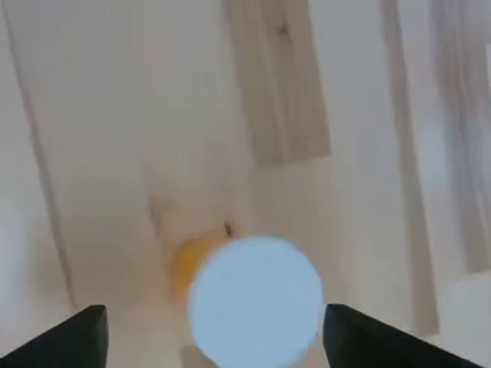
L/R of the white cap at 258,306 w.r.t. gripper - right
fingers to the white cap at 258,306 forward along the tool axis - 2.9 centimeters
